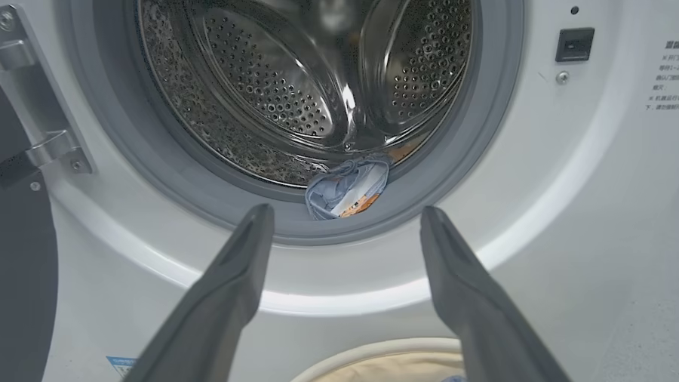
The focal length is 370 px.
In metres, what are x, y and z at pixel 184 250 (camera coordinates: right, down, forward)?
(-0.150, 0.057, 0.368)

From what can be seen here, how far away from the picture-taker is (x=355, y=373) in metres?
0.365

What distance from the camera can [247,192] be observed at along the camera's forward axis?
36.4 centimetres

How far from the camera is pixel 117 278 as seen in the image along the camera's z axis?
1.231ft

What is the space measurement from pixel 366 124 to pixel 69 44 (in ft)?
1.503

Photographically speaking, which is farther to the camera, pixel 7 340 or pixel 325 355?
pixel 325 355

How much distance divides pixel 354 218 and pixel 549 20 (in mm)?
214

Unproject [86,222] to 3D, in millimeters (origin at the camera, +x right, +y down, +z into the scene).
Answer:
(-227, 28, 339)

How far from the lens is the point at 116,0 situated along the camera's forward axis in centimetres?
28.2

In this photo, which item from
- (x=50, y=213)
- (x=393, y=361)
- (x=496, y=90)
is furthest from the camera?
(x=393, y=361)

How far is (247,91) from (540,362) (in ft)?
2.131

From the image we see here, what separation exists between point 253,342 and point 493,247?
0.273 meters

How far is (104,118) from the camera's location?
296 mm

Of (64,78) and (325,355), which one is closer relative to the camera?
(64,78)

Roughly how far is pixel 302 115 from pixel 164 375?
2.024ft

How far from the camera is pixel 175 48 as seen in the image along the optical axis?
55.9cm

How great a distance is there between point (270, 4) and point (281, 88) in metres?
0.133

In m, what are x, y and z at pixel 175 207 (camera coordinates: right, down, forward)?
(-0.147, 0.015, 0.341)

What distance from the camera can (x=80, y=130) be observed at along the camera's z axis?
12.04 inches

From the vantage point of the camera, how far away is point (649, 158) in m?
0.247

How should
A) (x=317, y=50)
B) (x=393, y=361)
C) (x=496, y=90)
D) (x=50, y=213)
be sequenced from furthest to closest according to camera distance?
1. (x=317, y=50)
2. (x=393, y=361)
3. (x=50, y=213)
4. (x=496, y=90)

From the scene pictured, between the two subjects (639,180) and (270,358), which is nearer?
(639,180)

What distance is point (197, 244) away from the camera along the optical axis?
0.364 m
